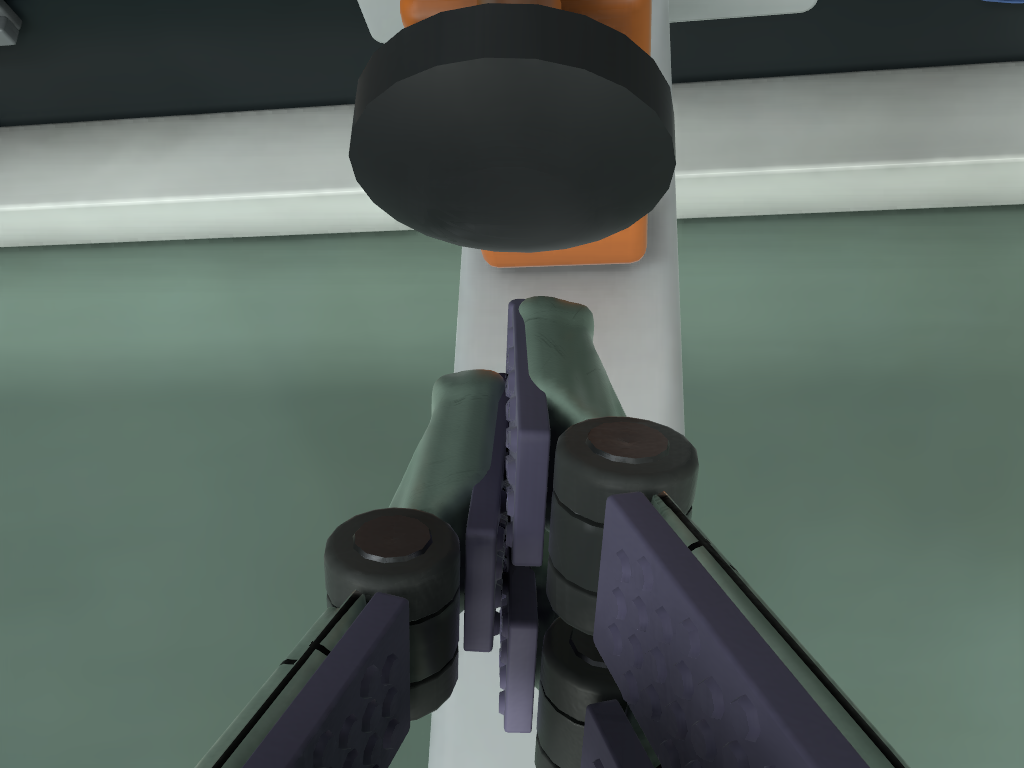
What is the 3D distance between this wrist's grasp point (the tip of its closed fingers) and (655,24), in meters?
0.22

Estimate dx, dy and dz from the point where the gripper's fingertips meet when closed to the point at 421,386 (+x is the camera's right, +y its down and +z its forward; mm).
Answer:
(-61, -11, 446)

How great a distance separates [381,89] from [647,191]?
0.159 feet

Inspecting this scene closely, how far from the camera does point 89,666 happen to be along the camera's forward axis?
21.19 inches

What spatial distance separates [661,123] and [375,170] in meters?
0.05

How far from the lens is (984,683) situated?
465 millimetres

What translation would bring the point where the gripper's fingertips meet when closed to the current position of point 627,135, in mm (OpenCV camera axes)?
(19, -51, 2)

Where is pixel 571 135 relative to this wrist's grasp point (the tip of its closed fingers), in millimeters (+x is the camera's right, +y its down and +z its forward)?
(10, -51, 0)

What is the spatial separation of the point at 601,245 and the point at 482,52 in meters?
0.13

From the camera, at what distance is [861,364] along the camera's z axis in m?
0.54

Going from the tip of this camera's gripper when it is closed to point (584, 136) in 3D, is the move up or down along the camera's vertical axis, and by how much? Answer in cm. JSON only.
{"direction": "up", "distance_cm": 5.1}

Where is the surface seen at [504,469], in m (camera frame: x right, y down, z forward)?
(-0.001, 0.012, 0.114)

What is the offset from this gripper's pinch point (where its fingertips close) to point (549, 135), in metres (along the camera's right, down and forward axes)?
(0.006, -0.050, -0.001)

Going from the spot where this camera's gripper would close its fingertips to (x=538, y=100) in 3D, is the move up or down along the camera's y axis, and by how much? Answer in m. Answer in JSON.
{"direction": "up", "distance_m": 0.054}

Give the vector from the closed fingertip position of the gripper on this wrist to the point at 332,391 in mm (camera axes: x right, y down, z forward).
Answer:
(-123, -7, 454)

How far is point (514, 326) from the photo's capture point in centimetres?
12.3

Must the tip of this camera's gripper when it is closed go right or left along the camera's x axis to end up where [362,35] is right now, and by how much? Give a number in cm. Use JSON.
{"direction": "left", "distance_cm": 9.5}

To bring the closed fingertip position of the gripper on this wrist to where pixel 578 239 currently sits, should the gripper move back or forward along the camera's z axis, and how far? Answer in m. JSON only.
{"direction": "forward", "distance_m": 0.030}

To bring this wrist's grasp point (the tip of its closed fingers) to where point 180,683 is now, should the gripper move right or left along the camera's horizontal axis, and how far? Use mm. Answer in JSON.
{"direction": "left", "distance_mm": 206}

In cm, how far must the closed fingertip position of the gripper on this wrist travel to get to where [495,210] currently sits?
4.6
